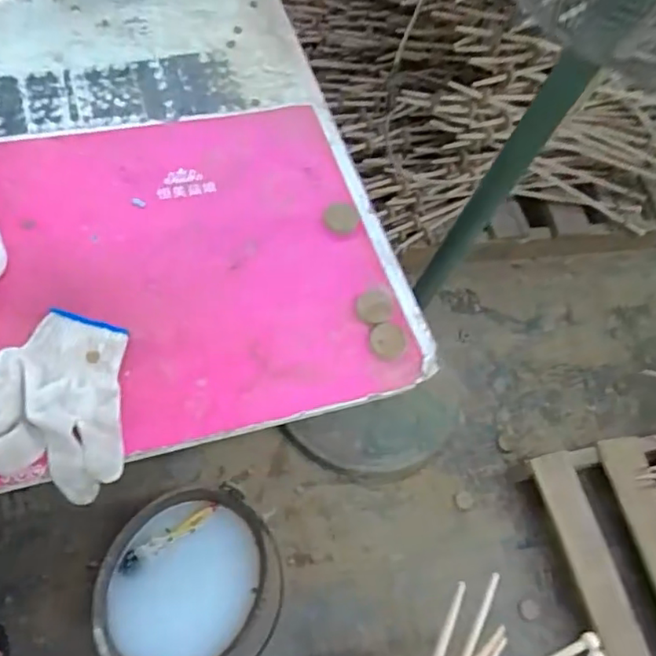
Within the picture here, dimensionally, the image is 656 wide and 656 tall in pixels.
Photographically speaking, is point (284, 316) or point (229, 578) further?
point (229, 578)

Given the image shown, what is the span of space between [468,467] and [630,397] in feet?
1.398

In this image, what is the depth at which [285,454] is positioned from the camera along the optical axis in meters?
1.113

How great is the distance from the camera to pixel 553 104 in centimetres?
61.2

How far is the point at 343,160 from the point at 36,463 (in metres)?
0.428

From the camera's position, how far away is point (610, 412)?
1292 millimetres

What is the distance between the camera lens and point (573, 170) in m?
1.386

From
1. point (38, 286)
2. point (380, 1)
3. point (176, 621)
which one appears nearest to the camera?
point (38, 286)

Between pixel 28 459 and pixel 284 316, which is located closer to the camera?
pixel 28 459

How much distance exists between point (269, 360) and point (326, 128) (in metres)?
0.297

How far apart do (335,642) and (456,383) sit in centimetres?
54.5

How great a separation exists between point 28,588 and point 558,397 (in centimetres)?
109.6

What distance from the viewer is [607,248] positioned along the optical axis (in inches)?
57.24

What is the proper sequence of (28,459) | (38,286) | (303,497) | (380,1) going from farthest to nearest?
(380,1)
(303,497)
(38,286)
(28,459)

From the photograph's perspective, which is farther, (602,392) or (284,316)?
(602,392)

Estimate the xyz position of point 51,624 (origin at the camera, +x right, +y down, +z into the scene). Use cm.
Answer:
(-44.7, 48.0, 89.9)

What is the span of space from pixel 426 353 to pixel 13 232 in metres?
0.395

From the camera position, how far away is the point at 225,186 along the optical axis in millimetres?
591

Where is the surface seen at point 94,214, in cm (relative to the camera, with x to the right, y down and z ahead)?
(-22.3, -10.7, 54.6)

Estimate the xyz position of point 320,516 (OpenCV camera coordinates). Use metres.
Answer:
(-0.015, 0.355, 1.085)

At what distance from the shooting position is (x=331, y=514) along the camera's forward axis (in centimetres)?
109.2

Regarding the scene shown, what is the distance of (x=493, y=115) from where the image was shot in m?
1.129

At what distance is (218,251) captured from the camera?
21.70 inches
